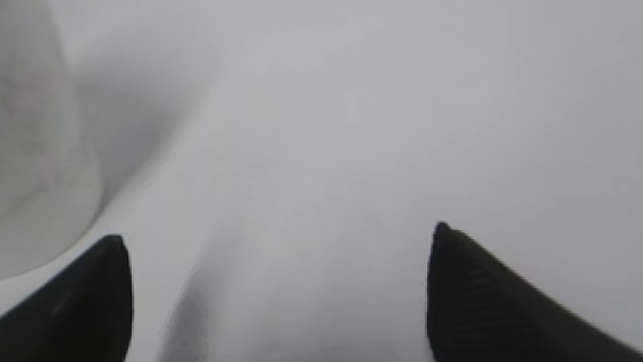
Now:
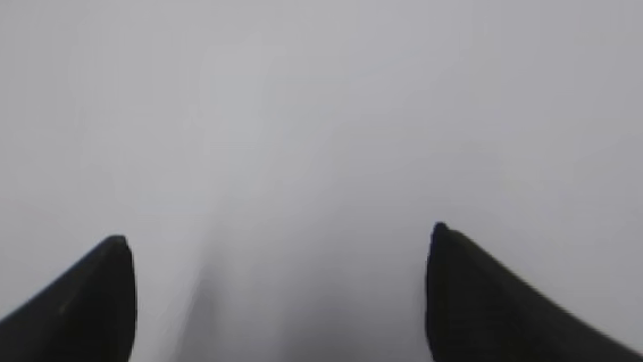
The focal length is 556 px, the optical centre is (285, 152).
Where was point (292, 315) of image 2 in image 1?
[523, 170]
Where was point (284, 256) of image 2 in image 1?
[510, 127]
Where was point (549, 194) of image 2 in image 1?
out of view
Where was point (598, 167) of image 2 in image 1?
out of view
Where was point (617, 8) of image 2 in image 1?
out of view
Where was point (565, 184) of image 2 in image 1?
out of view
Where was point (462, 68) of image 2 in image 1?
out of view
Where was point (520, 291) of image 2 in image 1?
on the gripper
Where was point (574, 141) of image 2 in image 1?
out of view
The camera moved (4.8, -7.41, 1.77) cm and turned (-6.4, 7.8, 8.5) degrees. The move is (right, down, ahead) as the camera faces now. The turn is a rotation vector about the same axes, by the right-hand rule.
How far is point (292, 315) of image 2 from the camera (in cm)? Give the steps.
In image 1: (523, 170)
Lens distortion: small
Corrected for the turn = (523, 170) rotated by (6.4, -7.8, -8.5) degrees = (435, 80)
Disparity in y = 80 − 315 = -235 px
Pixels from centre = 80 − 152 = -72 px
Depth = (focal length × move down − pixels from centre × move ahead) / disparity = (556 × (-7.41) − (-72) × 1.77) / (-235) = (-4119.96 − (-127.44)) / (-235) = -3992.52 / (-235) = 17.0 cm
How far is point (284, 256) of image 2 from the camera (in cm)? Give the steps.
In image 1: (510, 127)
Lens distortion: small
Corrected for the turn = (510, 127) rotated by (6.4, -7.8, -8.5) degrees = (418, 40)
Disparity in y = 40 − 256 = -216 px
Pixels from centre = 40 − 152 = -112 px
Depth = (focal length × move down − pixels from centre × move ahead) / disparity = (556 × (-7.41) − (-112) × 1.77) / (-216) = (-4119.96 − (-198.24)) / (-216) = -3921.72 / (-216) = 18.2 cm
